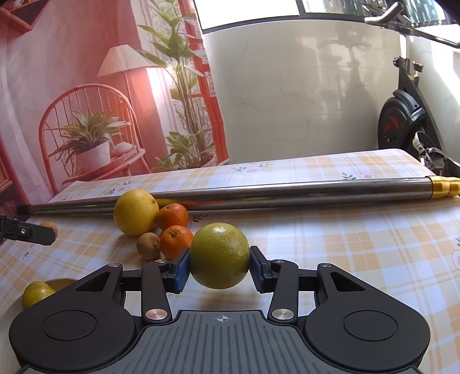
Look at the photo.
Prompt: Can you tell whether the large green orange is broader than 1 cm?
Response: yes

